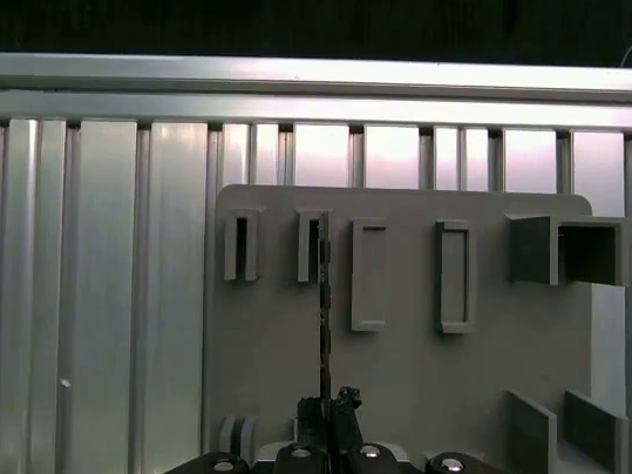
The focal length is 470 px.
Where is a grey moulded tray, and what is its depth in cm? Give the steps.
Position in the image: (462, 311)
Edge pixels: (207, 331), (590, 343)
Size in pixels = √((590 − 207)² + (343 − 331)²) = 383 px
True size ≈ 21.0 cm
Distance from the camera = focal length × true size / size in pixels = 470 × 21.0 / 383 = 25.8 cm
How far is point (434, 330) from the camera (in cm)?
25.0
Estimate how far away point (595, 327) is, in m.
0.258
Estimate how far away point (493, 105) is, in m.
0.263
